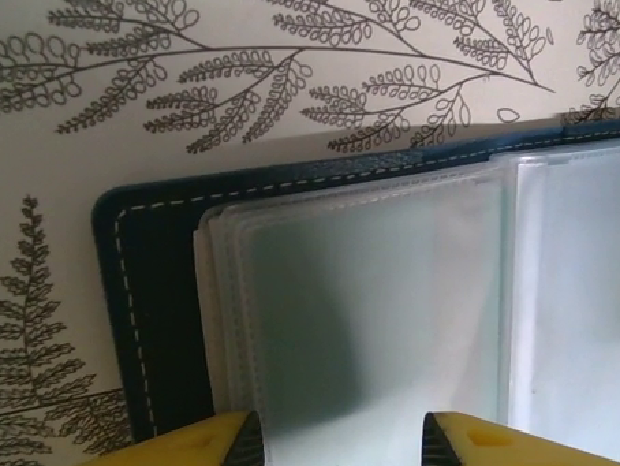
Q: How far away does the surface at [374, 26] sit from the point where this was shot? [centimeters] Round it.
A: 10
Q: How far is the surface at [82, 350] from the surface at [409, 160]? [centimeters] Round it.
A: 7
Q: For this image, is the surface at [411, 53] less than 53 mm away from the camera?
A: no
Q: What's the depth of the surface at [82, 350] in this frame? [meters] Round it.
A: 0.09
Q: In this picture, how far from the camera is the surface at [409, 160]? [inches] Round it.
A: 4
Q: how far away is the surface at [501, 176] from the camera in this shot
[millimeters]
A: 113
